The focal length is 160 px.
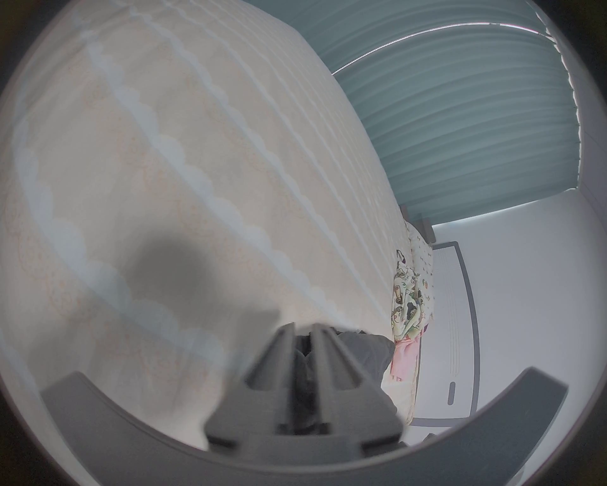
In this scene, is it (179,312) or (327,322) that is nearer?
(179,312)

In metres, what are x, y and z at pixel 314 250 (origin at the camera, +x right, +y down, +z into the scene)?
(0.013, 0.007, 0.172)

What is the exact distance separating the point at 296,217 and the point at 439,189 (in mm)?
1742

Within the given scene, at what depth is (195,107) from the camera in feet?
0.29

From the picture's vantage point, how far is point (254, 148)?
131 mm

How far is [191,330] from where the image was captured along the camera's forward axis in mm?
71

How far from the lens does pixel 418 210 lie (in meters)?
1.48

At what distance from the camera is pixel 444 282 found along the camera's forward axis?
3.505 ft

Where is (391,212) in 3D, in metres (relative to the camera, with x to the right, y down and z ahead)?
(0.422, -0.147, 0.715)

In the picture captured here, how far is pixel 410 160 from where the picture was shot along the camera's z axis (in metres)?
1.15

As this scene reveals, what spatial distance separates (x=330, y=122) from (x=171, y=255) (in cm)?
39.4

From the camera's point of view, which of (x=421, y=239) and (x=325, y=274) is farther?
(x=421, y=239)

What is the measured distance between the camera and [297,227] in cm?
15.7

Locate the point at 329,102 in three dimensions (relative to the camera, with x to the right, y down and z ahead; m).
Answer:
(0.078, -0.397, 0.375)

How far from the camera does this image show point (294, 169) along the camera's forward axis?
0.562 feet

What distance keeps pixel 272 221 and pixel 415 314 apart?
0.48 meters

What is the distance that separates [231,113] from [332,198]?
0.535ft

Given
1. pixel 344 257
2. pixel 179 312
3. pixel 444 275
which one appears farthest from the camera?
pixel 444 275

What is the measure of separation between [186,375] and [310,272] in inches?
5.00

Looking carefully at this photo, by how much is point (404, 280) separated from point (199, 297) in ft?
1.78

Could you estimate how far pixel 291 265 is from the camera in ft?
0.46

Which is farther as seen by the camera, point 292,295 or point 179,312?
point 292,295

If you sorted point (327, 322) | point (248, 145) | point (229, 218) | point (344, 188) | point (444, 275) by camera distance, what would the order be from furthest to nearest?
1. point (444, 275)
2. point (344, 188)
3. point (327, 322)
4. point (248, 145)
5. point (229, 218)
